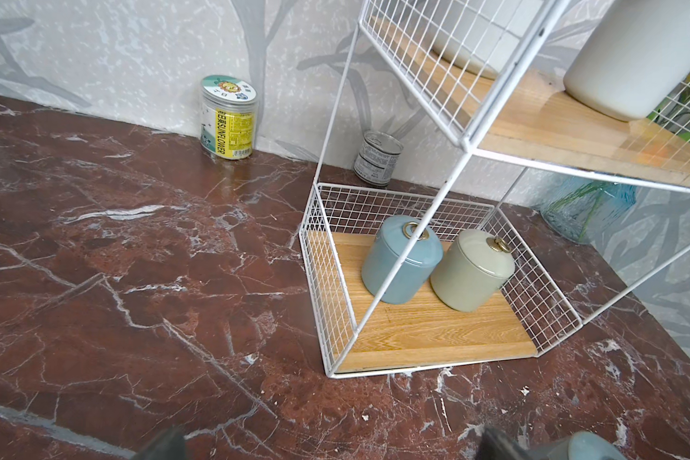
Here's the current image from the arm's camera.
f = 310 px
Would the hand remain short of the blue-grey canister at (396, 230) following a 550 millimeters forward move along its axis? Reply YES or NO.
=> NO.
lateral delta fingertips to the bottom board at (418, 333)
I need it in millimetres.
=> About 105 millimeters to the right.
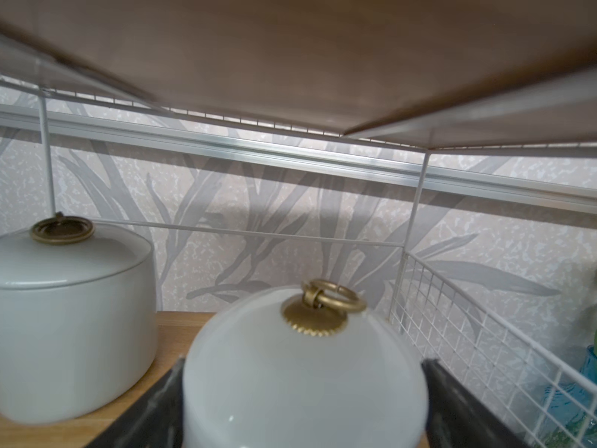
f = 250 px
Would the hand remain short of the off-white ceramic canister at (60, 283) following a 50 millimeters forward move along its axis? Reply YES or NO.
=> NO.
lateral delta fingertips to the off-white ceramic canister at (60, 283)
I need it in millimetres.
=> About 110 millimeters to the left.
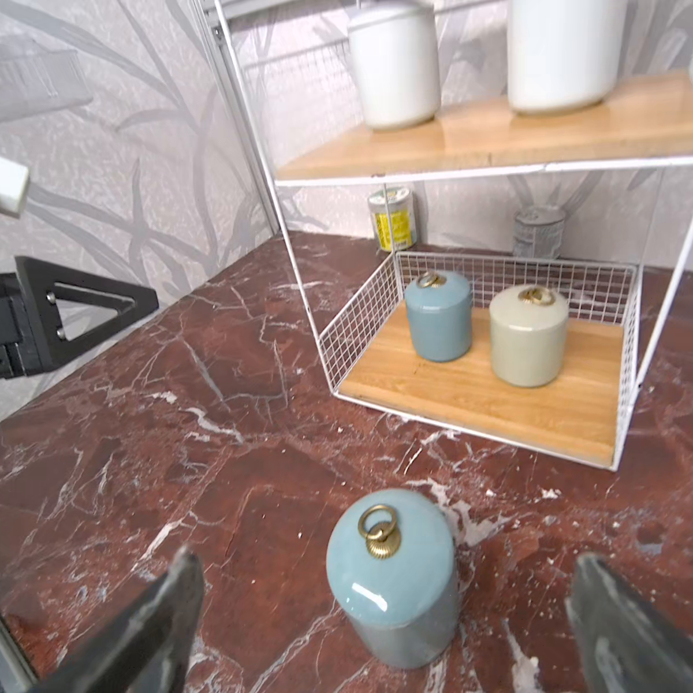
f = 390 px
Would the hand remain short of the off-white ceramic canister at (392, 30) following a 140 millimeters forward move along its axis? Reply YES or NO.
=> YES.
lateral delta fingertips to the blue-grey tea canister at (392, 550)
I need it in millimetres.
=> About 3 millimeters to the right.
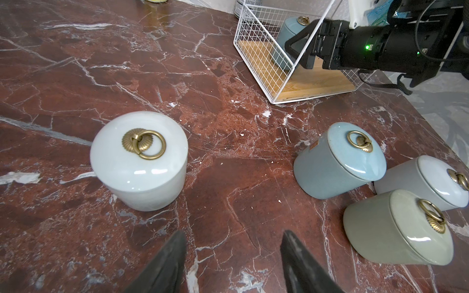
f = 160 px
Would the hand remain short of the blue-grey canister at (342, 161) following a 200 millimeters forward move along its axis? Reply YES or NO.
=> NO.
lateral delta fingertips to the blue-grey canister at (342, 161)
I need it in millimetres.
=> About 128 millimeters to the right.
